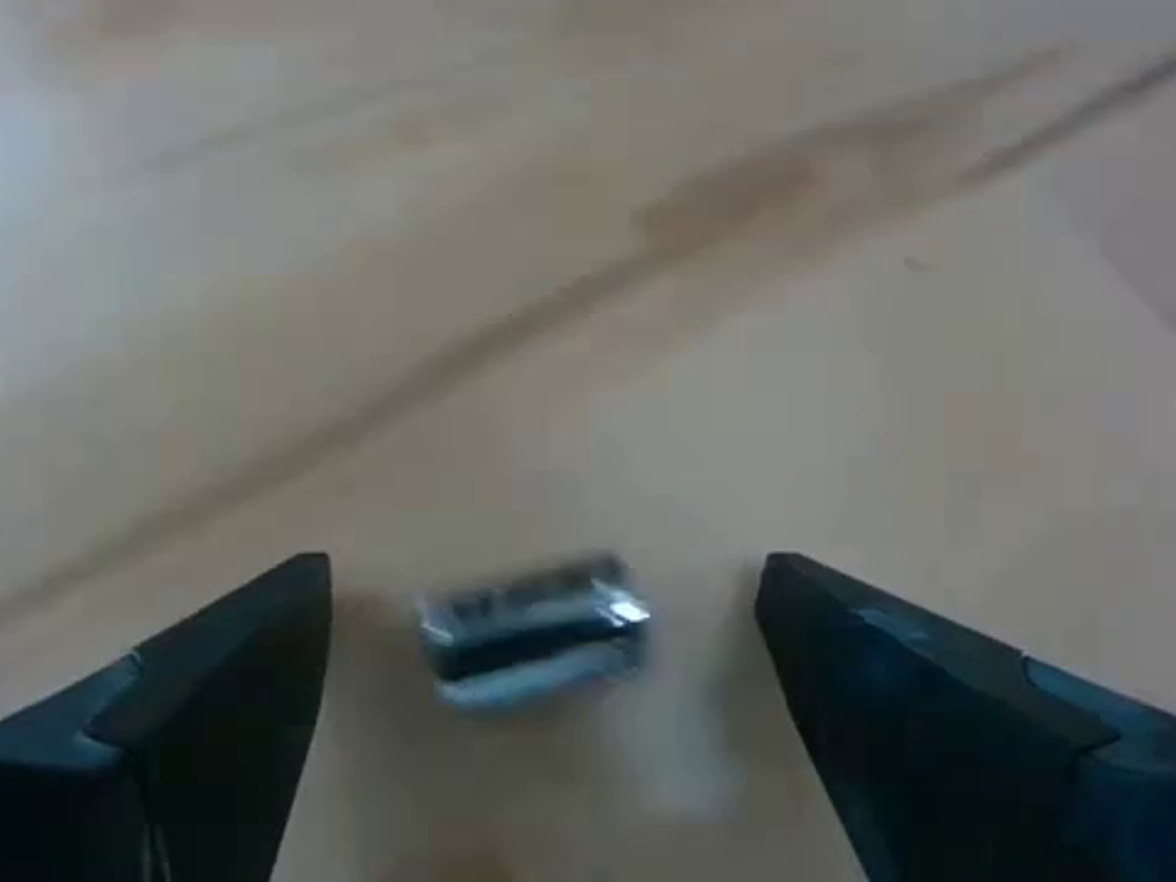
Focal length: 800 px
[request] Locate a small silver socket with one point. (Use 'unknown' if it's out of view.)
[reply] (532, 628)
